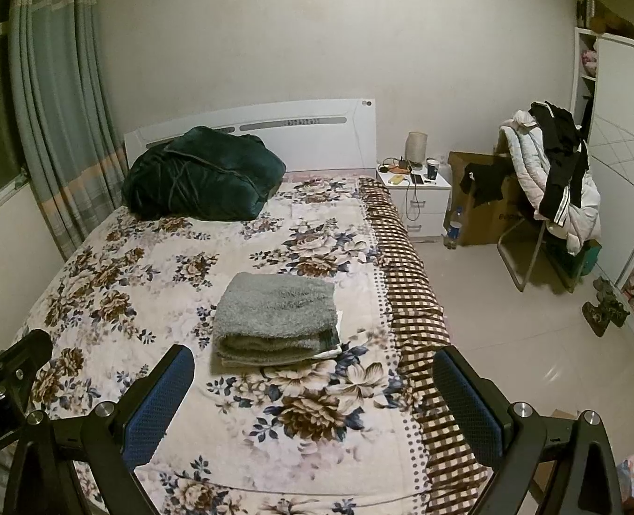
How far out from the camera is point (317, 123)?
1790 millimetres

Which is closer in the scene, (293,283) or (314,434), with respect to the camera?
(314,434)

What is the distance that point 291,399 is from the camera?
2.148 ft

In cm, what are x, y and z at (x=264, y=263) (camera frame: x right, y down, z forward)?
(-20.3, 2.1, 110.2)

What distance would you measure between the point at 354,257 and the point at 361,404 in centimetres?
58.7

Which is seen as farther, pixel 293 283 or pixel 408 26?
pixel 408 26

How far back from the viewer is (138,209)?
1428mm

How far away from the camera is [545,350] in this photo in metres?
1.189

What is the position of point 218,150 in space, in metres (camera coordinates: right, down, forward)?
(-0.555, -0.608, 1.481)

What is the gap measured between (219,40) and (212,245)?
1.435m

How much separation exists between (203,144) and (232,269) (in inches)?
34.14

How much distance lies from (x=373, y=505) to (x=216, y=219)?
4.451 feet

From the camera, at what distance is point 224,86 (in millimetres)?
1647

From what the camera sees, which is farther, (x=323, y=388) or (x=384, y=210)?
(x=384, y=210)

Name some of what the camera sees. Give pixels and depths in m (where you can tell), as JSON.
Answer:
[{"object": "brown cardboard box", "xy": [482, 223], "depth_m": 1.813}, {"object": "towel", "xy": [277, 314], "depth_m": 0.691}, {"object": "brown checked bed skirt", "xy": [413, 303], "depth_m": 0.879}, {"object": "white wardrobe", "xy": [628, 172]}]

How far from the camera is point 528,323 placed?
4.455 ft

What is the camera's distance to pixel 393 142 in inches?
75.40

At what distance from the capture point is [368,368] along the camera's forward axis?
708 mm
